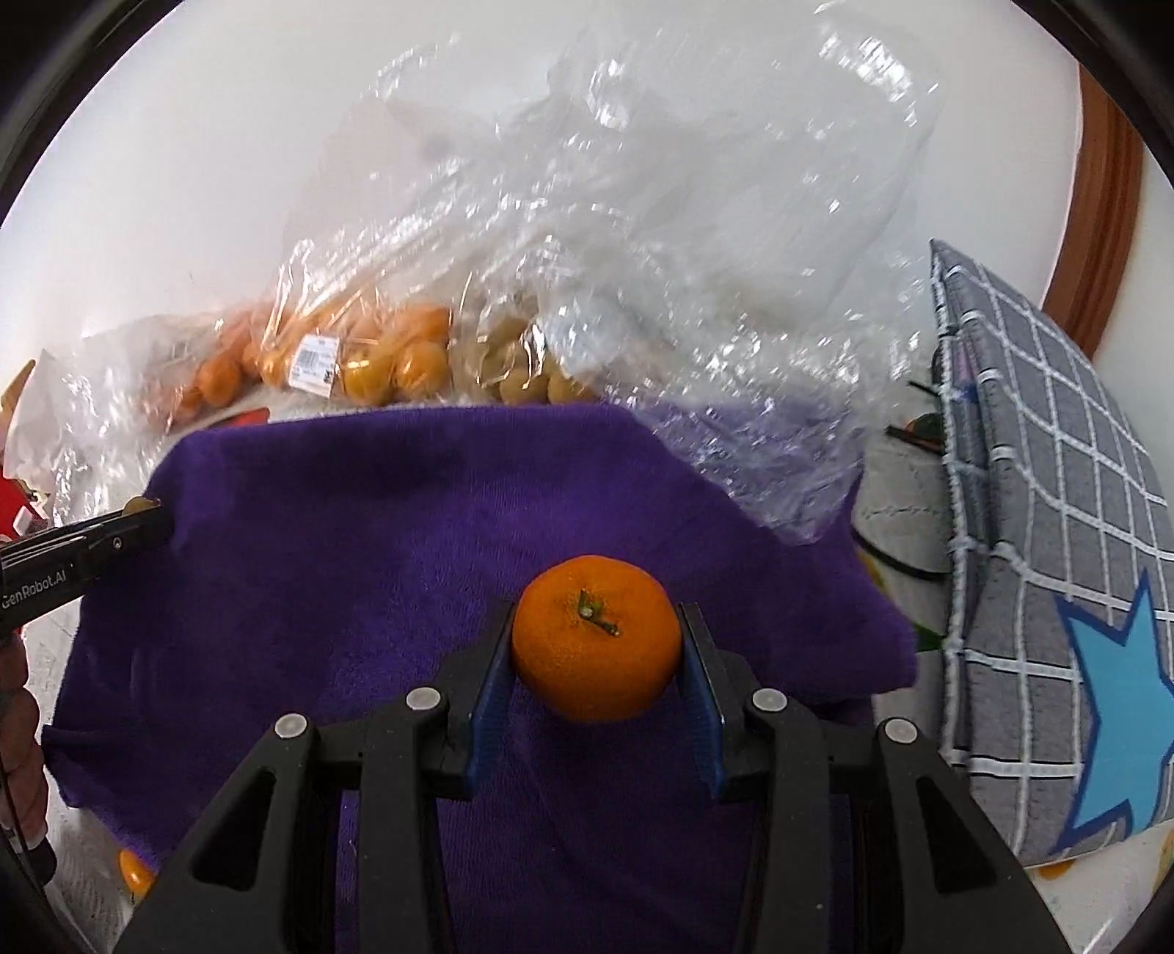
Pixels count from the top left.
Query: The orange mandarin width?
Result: ~40mm
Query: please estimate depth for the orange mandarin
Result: ~99mm
